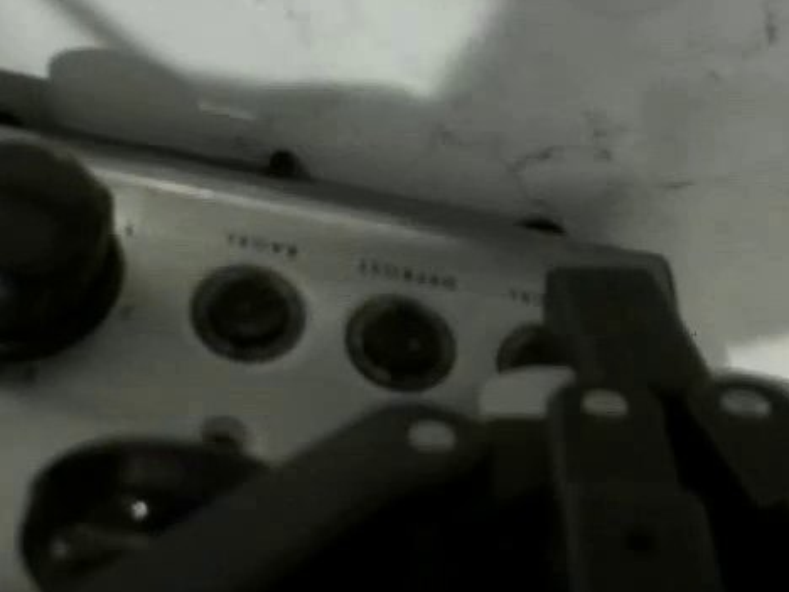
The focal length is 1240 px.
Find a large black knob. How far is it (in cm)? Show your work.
Pixel: (12, 248)
Edges: (1, 362), (23, 142)
Size in the image = sqrt((23 - 1)^2 + (362 - 142)^2) = 221 px
Actual size ≈ 3.1 cm
Depth = focal length * actual size / size in the image = 1240 * 3.1 / 221 = 17.4 cm
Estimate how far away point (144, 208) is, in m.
0.190
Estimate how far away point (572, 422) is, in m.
0.124
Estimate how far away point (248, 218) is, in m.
0.194
